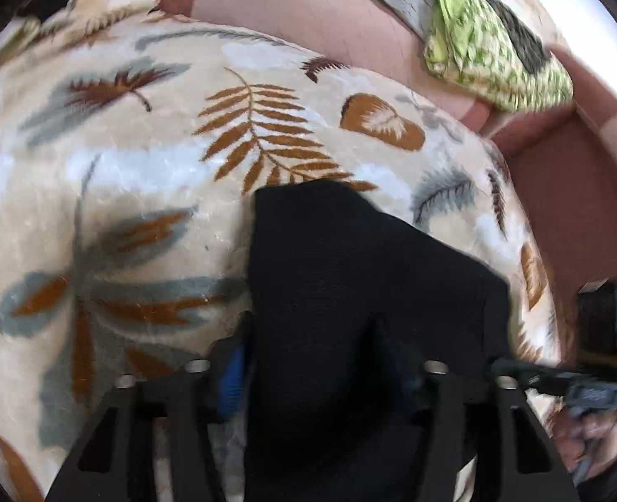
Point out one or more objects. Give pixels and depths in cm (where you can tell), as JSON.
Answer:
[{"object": "leaf-patterned blanket", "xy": [150, 173], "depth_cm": 12.4}, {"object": "pants", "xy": [358, 301], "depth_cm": 12.4}, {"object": "green patterned cloth", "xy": [495, 56]}]

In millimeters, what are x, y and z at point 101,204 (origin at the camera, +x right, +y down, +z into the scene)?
(-110, -26, 101)

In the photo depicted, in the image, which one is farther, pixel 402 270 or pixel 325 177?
pixel 325 177

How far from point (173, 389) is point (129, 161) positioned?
12.8 cm

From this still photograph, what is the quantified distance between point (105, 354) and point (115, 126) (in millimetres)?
145

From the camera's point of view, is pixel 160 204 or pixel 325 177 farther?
pixel 325 177

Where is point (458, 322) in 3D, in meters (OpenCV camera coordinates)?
(0.102, 0.049, 0.148)

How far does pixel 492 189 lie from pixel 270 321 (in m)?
0.469

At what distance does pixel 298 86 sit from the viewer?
24.0 centimetres

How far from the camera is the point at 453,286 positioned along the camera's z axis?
15.3 centimetres

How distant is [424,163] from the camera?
0.283 metres

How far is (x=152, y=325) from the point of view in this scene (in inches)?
3.91

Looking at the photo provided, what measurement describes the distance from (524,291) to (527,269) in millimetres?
68

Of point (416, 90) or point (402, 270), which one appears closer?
point (402, 270)

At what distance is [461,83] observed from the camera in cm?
37.1

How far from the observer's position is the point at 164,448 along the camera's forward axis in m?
0.075

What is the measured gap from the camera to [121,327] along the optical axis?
0.091m

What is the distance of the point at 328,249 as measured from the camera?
129mm
